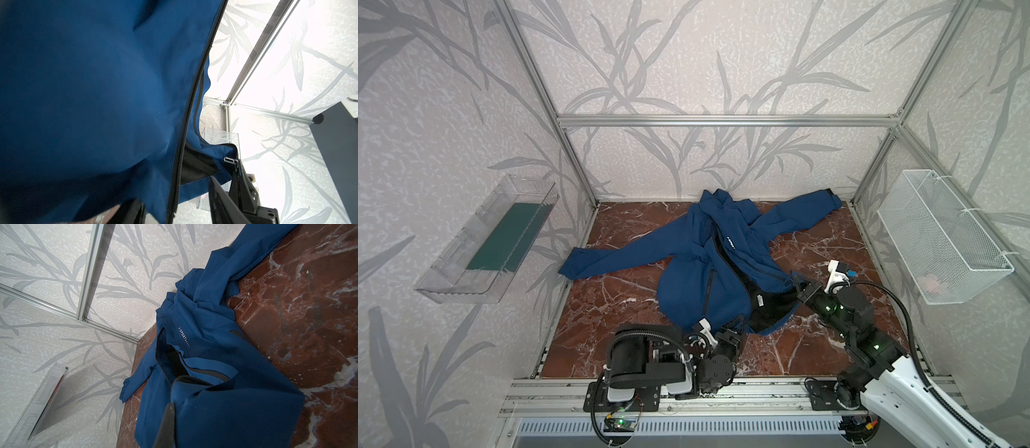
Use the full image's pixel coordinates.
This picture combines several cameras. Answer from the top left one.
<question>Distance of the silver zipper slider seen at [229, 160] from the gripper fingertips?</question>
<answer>about 17.9 centimetres</answer>
